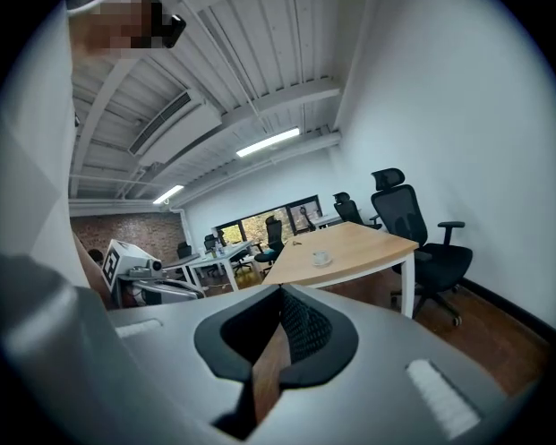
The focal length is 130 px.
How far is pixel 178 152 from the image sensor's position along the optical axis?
2101mm

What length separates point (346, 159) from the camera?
2690 mm

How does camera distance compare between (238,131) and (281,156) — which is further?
(281,156)

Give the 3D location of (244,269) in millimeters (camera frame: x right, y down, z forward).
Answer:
(-867, 1218, 3407)

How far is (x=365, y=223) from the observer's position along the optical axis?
266.5 centimetres

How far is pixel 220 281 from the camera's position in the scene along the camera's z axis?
117.69 inches

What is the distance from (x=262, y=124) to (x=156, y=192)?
3792mm

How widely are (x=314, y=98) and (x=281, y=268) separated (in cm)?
239.1

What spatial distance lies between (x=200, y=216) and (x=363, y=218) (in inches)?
193.71

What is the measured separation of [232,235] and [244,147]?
2971 mm

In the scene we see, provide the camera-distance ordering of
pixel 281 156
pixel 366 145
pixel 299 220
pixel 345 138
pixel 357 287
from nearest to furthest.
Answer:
1. pixel 357 287
2. pixel 366 145
3. pixel 345 138
4. pixel 281 156
5. pixel 299 220

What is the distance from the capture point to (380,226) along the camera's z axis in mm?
1917

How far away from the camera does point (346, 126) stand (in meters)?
2.050

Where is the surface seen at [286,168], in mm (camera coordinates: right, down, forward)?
(250, -1518, 3666)

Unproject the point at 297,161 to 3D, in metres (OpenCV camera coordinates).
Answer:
(0.546, -1.703, 3.570)

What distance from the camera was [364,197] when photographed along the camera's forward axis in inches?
94.08

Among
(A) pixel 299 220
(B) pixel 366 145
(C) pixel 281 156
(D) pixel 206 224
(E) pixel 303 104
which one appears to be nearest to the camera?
(B) pixel 366 145

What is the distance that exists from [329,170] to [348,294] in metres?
3.095

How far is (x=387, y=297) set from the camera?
1.021m

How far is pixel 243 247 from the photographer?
2349 millimetres

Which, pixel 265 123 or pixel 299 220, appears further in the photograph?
pixel 299 220

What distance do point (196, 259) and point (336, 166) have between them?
3.578m

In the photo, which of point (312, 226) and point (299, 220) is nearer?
point (312, 226)
